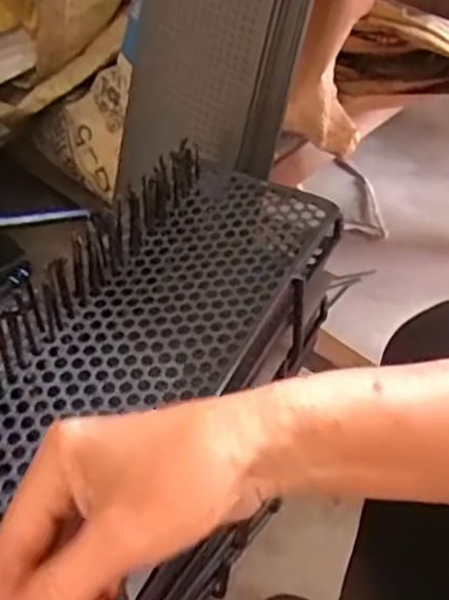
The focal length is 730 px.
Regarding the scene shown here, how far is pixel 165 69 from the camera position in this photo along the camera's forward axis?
0.66m

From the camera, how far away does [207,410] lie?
29.9cm

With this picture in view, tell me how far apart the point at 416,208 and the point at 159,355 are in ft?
2.98

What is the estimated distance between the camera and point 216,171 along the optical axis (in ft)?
1.91

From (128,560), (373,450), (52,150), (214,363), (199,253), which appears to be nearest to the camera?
(128,560)

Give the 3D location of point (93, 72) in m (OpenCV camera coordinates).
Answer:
(-0.182, -0.315, 0.998)

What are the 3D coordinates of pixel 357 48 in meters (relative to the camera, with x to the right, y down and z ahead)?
(0.227, -0.428, 1.205)

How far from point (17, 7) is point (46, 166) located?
0.24 metres

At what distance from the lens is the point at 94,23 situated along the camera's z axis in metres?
0.98

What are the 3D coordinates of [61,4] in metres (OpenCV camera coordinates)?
(-0.225, -0.406, 0.981)

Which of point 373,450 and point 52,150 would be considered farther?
point 52,150

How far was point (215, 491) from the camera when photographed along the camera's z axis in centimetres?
28.8

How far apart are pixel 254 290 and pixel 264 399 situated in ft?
0.67

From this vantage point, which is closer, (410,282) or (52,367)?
(52,367)

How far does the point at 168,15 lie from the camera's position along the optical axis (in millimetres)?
634

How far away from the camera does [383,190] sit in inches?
50.77

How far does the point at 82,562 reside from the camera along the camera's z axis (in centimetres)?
27.7

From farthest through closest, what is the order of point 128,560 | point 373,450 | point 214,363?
point 214,363 > point 373,450 > point 128,560

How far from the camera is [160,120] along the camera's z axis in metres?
0.69

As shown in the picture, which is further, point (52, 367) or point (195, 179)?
point (195, 179)

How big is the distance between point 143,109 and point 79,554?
1.659ft

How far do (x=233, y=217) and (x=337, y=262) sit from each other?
576 mm

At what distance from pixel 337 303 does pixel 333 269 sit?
2.64 inches
